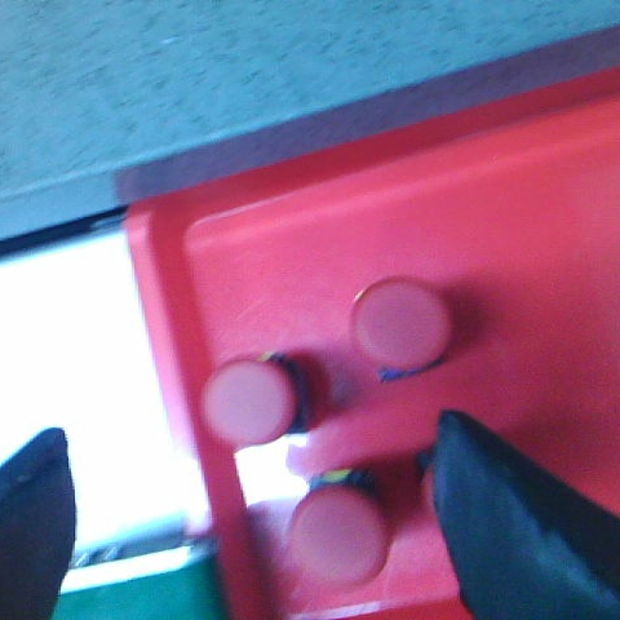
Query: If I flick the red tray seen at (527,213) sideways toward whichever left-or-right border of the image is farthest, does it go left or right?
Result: Left
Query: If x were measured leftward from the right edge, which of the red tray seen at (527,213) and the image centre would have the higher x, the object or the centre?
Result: The centre
